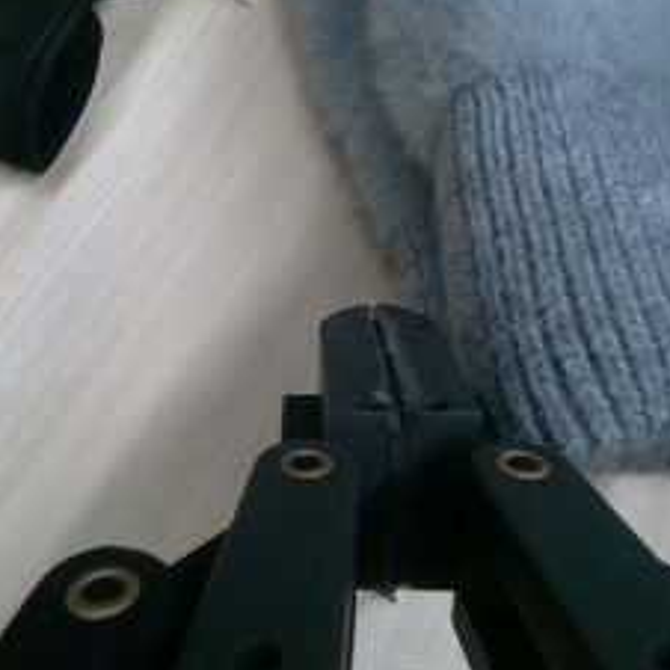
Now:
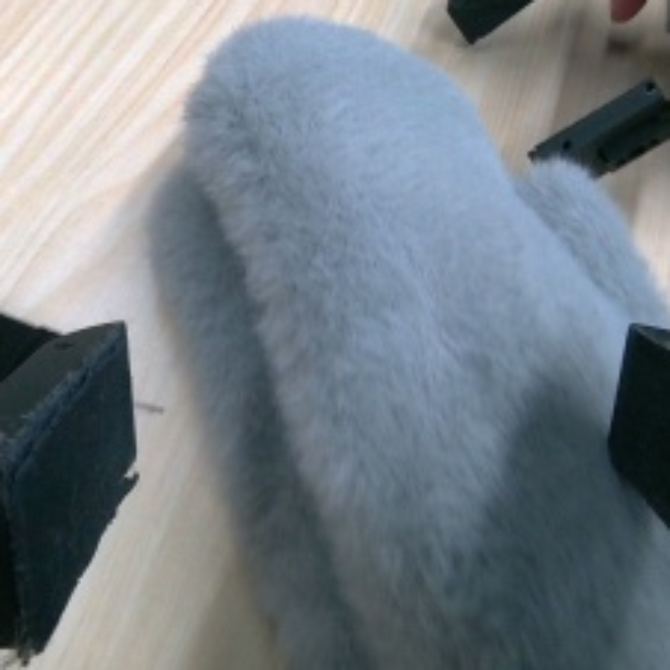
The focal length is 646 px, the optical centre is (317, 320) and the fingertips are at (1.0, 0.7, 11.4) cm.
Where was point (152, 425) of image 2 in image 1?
[238, 16]
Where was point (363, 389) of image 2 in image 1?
out of view
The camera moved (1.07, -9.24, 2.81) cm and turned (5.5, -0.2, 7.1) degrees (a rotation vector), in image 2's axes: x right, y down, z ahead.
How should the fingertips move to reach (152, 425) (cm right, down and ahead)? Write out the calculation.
Same point in image 1: (238, 16)
Lens distortion: small
With the camera's turn undone = (238, 16) rotated by (-5.5, 0.2, -7.1) degrees = (211, 100)
Disparity in y = 100 - 425 = -325 px
Pixels from centre = 100 - 320 = -220 px
Depth = (focal length * move down - pixels from centre * move ahead) / disparity = (646 * (-9.24) - (-220) * 2.81) / (-325) = (-5969.04 - (-618.2)) / (-325) = -5350.84 / (-325) = 16.5 cm
Right of the camera = (x - centre x) * depth / focal length = (152 - 317) * 16.5 / 646 = -4.2 cm
Down from the camera = (y - centre y) * depth / focal length = (425 - 320) * 16.5 / 646 = 2.7 cm
From the fingertips = (right, down, depth) - fingertips = (-4.2, 2.7, 16.5) - (1.0, 0.7, 11.4) = (-5.2, 2.0, 5.1) cm
If I closed now, would that point be between the fingertips? no
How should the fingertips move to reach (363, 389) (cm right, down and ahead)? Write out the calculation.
Same point in image 1: out of view, so can't triangulate
Depth ~ 11.5 cm
Right of the camera = (x - centre x) * depth / focal length = (363 - 317) * 11.5 / 646 = 0.8 cm
Down from the camera = (y - centre y) * depth / focal length = (389 - 320) * 11.5 / 646 = 1.2 cm
From the fingertips = (right, down, depth) - fingertips = (0.8, 1.2, 11.5) - (1.0, 0.7, 11.4) = (-0.2, 0.5, 0.1) cm
If I closed now, would that point be between the fingertips? yes
